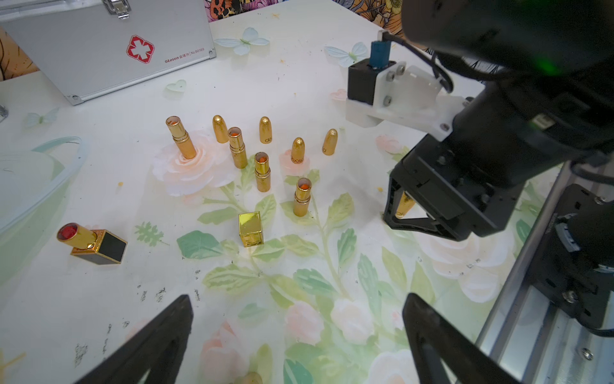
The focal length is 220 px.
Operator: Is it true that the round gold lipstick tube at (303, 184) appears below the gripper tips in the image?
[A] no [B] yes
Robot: A
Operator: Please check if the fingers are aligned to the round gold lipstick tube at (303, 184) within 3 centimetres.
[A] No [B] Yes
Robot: B
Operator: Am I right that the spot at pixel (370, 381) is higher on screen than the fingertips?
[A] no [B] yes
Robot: A
